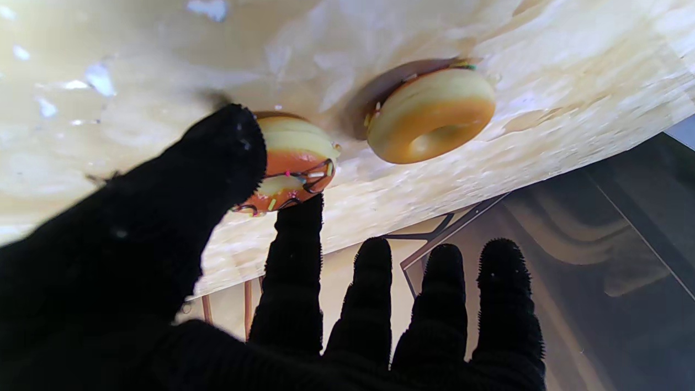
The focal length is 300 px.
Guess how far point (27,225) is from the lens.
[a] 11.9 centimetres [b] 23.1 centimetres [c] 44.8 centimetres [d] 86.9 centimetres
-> a
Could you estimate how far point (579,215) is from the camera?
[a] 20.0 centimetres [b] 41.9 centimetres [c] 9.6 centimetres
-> b
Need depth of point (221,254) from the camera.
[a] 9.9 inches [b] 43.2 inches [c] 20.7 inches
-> a
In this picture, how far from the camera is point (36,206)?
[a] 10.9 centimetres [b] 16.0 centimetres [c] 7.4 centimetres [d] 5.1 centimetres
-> a
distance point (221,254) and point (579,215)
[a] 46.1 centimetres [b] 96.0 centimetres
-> a
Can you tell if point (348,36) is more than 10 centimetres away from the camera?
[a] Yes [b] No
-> b
